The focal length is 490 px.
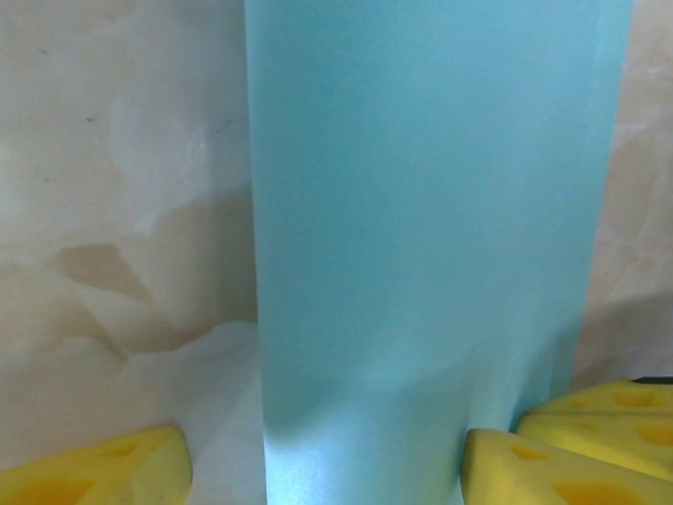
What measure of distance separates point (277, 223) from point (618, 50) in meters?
0.088

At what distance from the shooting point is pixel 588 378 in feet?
0.456

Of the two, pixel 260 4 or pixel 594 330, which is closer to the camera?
pixel 260 4

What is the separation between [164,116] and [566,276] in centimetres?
9.7

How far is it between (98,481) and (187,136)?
0.053m

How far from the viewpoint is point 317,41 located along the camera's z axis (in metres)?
0.071

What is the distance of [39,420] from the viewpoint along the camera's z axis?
3.08 inches

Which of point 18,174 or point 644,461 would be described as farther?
point 644,461

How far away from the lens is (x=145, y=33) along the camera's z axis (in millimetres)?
72

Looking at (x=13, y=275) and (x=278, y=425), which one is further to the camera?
(x=278, y=425)

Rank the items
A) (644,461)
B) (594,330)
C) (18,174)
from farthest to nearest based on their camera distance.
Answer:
(594,330) > (644,461) > (18,174)

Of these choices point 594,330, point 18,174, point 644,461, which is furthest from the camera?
point 594,330

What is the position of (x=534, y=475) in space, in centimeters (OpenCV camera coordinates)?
(2.9, 3.3, 7.1)

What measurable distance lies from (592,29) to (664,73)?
30mm

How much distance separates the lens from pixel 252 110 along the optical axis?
0.079 m

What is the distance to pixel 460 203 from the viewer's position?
0.290 feet

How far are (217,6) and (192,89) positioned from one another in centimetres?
1.3

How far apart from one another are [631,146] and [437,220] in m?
0.068

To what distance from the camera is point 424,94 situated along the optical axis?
79 millimetres

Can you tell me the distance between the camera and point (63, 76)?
68 millimetres

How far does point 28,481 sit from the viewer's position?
67mm

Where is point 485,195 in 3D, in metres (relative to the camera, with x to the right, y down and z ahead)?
(0.027, -0.010, 0.092)

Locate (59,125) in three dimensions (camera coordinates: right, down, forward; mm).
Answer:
(-40, -18, 70)
